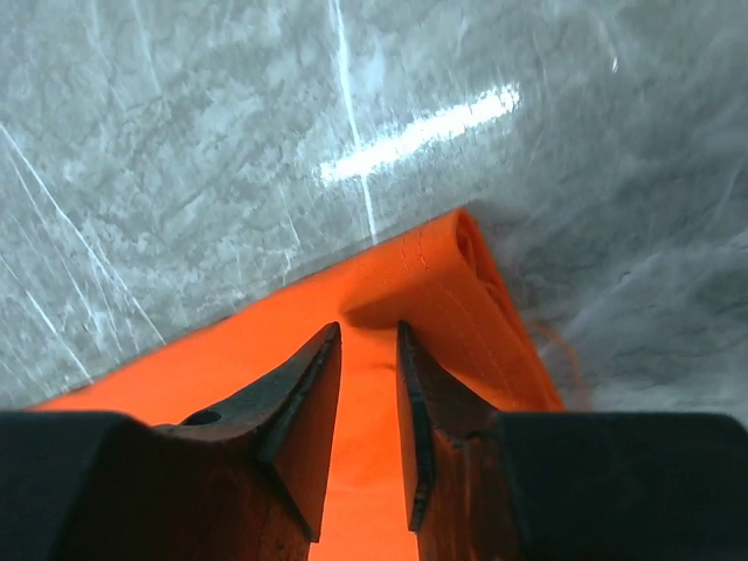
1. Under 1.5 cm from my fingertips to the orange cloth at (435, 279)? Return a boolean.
False
